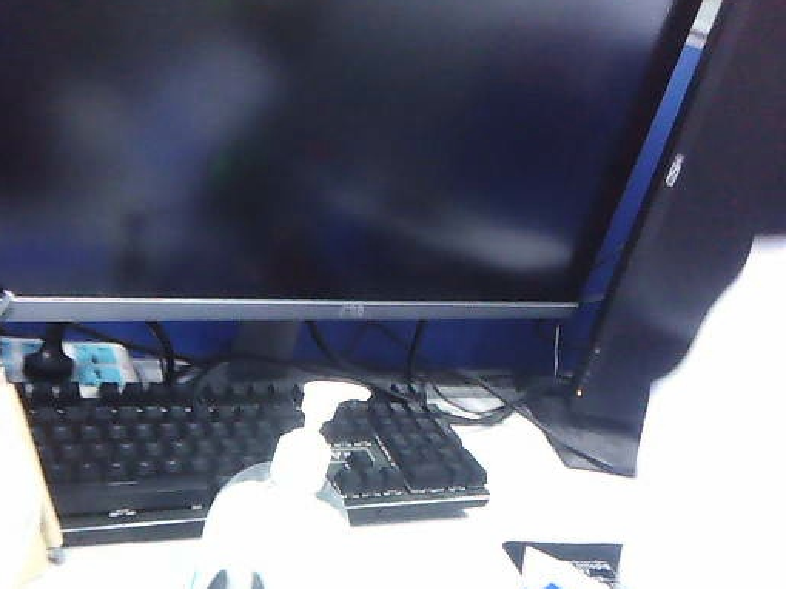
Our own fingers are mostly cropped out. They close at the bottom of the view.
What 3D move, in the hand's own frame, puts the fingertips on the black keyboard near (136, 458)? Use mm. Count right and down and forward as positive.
[-112, 254, 310]
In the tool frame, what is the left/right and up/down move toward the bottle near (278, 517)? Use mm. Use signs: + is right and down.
[-8, 208]
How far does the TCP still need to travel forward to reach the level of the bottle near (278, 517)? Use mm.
213
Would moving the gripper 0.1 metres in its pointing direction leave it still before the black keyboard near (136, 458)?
Yes.
